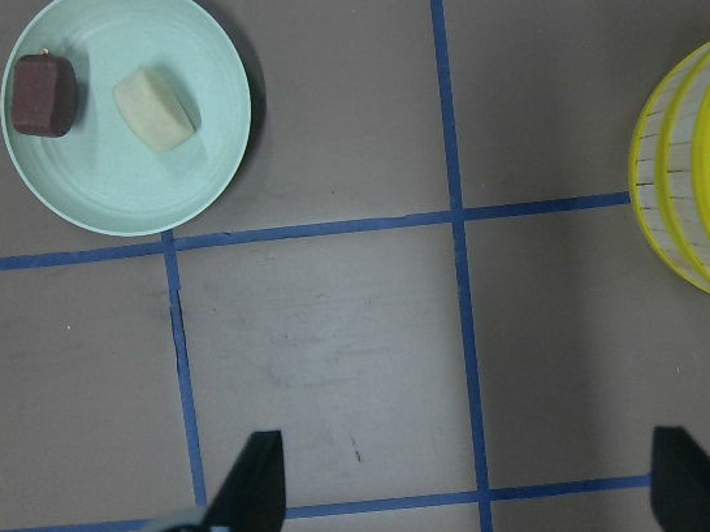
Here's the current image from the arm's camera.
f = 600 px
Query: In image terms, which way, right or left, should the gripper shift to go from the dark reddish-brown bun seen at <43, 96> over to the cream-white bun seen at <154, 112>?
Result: Right
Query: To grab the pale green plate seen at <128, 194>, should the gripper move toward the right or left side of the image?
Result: Left
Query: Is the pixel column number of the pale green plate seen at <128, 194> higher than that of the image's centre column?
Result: No
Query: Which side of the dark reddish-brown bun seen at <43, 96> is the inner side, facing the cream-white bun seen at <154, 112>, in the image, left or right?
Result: Right
